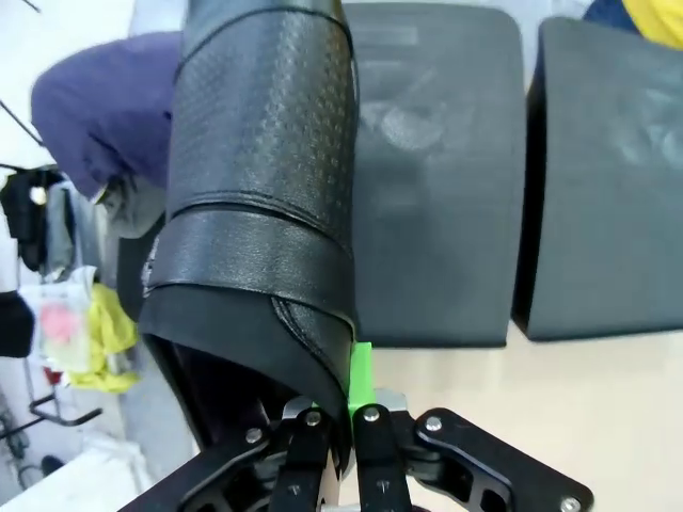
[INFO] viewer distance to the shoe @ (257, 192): 10 centimetres
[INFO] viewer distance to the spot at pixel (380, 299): 28 centimetres
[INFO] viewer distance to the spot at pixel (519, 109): 23 centimetres
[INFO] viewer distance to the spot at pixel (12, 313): 102 centimetres
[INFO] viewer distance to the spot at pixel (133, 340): 130 centimetres
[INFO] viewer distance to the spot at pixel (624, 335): 27 centimetres
